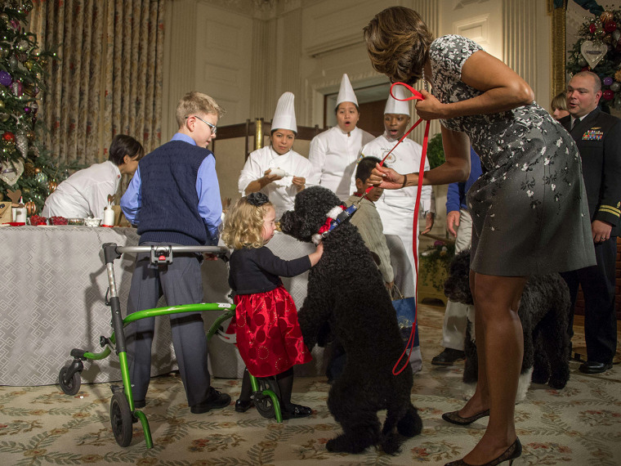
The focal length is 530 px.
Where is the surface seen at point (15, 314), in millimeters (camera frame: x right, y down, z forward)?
(-1400, 386, 2525)

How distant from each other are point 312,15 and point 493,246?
723cm

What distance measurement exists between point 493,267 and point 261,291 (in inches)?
39.3

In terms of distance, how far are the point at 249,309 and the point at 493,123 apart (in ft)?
3.80

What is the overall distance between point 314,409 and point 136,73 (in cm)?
636

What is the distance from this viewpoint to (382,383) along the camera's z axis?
5.73 feet

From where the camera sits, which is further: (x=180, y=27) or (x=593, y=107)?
(x=180, y=27)

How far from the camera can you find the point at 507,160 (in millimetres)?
1435

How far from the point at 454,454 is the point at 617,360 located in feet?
6.45

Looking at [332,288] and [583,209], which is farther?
[332,288]

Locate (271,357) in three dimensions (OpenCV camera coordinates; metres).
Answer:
(-0.15, 0.49, 2.08)

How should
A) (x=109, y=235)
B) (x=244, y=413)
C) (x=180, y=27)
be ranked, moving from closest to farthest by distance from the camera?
(x=244, y=413)
(x=109, y=235)
(x=180, y=27)

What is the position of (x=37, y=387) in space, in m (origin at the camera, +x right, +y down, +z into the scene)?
(-1.32, 0.74, 2.56)

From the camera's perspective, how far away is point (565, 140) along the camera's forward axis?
57.2 inches

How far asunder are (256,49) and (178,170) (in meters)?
6.93

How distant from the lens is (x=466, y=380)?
2.35 m

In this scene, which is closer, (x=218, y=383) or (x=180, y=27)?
(x=218, y=383)

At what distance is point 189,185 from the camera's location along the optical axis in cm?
218

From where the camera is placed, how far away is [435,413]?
2.21 meters

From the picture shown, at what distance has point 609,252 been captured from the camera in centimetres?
293

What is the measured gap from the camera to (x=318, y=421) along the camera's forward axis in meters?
2.10

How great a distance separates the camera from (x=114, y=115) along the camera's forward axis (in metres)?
7.20

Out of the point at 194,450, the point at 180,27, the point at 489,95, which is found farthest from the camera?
the point at 180,27
